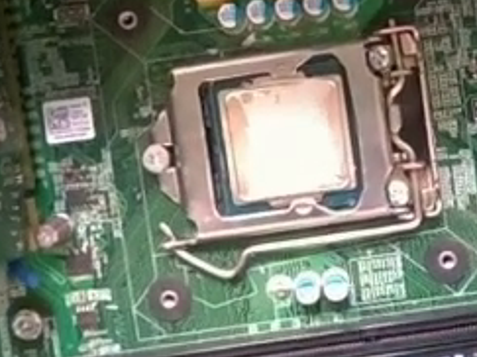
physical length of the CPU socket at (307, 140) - 7.3 centimetres
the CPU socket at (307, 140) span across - 5.2 centimetres
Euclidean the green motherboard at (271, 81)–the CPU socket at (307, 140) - 1.8 centimetres
